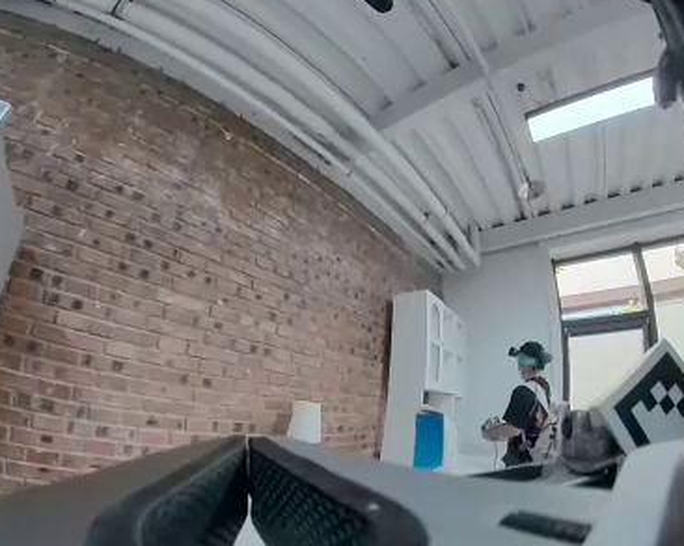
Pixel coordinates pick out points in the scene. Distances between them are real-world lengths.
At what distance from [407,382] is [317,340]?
0.74 metres

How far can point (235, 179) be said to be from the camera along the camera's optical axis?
1.28 metres

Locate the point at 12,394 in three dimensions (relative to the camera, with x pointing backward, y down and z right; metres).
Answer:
(-0.401, 0.345, -0.939)

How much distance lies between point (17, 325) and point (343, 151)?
177.1 centimetres

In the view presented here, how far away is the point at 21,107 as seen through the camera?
20.82 inches

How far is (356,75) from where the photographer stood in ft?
5.25

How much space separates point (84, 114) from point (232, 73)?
26.91 inches

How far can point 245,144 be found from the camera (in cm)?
137.8

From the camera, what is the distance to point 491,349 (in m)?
2.81

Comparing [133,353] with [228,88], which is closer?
[133,353]

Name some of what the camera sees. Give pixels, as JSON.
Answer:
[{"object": "person", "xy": [530, 399]}]

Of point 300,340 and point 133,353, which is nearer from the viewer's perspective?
point 133,353

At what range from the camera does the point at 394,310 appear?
82.76 inches

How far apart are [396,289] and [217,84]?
6.232 ft

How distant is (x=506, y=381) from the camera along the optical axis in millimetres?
2612

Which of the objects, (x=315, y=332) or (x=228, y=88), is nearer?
(x=228, y=88)

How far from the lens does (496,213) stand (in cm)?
292.0

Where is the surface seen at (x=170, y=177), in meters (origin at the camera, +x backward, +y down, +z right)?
(-1.001, -0.422, -0.683)
